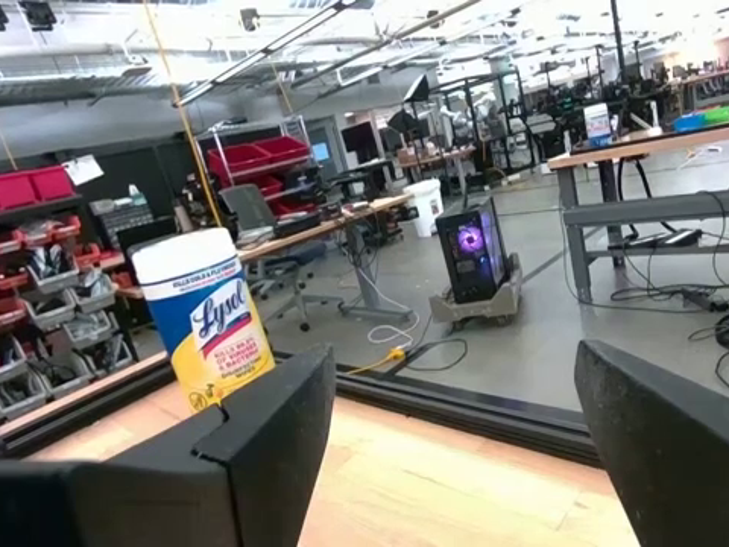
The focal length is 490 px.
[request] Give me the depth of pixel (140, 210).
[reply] 416.6 centimeters
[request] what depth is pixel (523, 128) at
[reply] 465.0 centimeters
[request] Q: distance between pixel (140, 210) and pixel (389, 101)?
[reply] 252.7 centimeters
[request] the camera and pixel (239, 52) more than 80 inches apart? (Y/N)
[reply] Y
